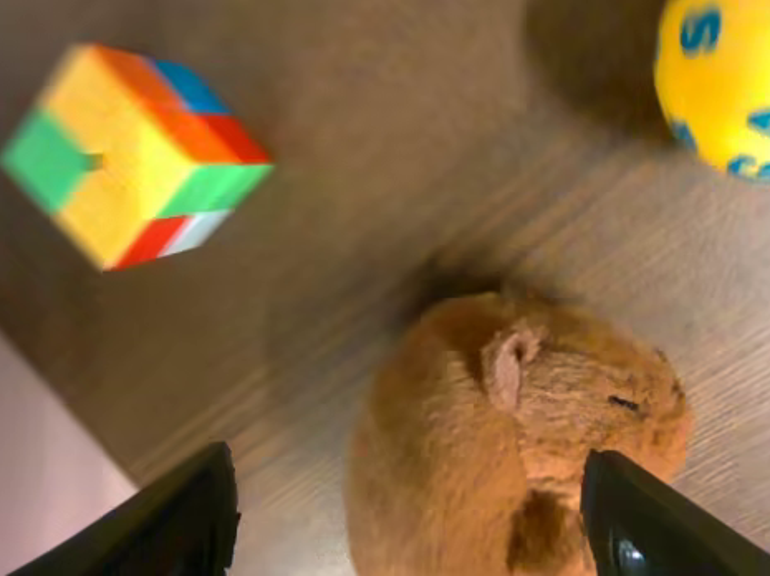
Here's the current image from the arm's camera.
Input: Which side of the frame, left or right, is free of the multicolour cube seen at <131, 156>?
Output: right
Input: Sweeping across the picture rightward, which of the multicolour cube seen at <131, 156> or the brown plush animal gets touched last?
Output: the brown plush animal
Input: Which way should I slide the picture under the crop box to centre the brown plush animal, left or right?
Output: left
